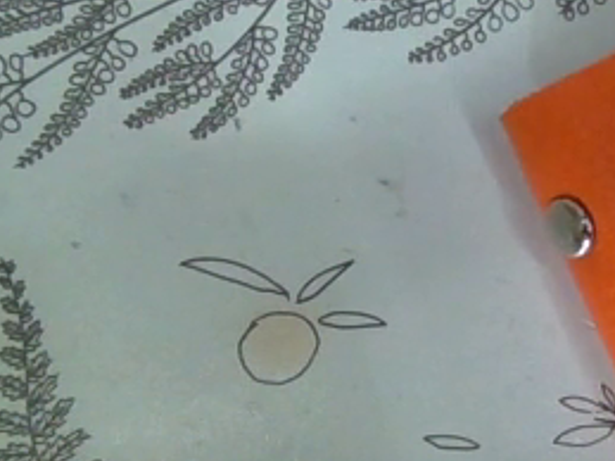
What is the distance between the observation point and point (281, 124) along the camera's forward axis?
0.106m

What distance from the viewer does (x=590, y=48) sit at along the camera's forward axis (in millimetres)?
103

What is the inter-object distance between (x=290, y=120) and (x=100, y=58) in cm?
2.2

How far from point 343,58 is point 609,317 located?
0.042 metres

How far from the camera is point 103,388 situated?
106 mm

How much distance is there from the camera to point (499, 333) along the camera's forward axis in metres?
0.101

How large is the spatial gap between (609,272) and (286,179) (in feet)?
0.122

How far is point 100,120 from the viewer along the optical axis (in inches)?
4.26

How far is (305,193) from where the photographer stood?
10.5 cm

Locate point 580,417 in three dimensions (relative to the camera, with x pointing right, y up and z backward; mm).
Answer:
(30, -21, -100)

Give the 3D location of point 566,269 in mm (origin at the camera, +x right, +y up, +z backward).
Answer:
(29, -4, -101)

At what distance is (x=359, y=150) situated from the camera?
10.5 centimetres

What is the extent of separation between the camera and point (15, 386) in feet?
0.350

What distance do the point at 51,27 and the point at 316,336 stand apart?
4.6cm

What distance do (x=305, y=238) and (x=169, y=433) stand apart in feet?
0.082

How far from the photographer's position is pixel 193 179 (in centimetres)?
10.7

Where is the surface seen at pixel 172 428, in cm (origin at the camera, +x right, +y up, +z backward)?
(-1.4, -2.1, -10.4)

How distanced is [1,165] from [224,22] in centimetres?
2.9
